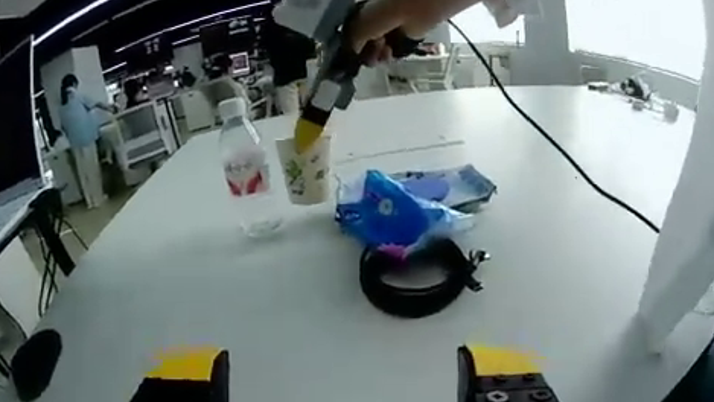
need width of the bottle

5.1 centimeters

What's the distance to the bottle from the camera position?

35.2 centimeters

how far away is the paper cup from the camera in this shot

36.4 centimeters

